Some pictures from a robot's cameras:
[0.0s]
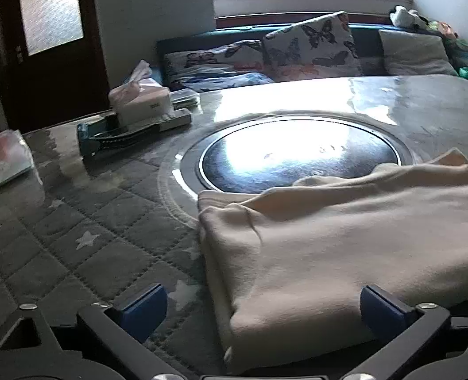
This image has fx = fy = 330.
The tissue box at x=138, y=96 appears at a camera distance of 0.485 meters.
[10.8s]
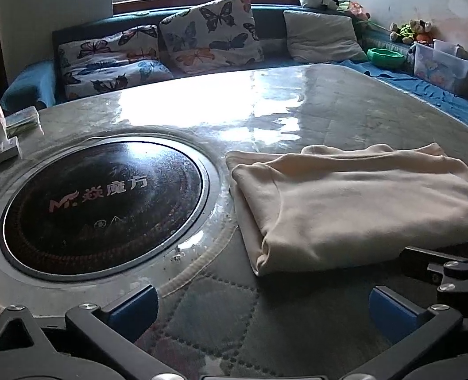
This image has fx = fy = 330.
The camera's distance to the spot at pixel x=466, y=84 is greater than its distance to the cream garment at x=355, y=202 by 1.346 meters.
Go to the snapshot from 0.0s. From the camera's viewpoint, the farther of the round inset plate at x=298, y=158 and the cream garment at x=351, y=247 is the round inset plate.
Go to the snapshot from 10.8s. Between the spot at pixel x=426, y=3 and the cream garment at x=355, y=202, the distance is 2.505 meters.
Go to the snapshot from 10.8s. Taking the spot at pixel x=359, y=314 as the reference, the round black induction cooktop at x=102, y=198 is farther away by 0.120 meters.
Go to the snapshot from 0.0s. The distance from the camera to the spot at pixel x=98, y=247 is 0.258 meters.
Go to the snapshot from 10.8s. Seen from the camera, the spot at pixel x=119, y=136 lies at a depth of 0.437 meters.
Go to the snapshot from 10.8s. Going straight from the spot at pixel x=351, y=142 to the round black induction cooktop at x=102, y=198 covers 0.309 meters.
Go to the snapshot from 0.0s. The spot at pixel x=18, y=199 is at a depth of 0.355 meters.
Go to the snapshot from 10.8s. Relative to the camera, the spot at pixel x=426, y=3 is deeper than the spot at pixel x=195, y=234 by 1.587 meters.
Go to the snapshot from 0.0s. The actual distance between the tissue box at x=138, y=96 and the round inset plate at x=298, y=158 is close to 0.277 meters.
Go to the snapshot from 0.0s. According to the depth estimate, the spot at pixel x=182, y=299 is 0.202 meters from the camera.
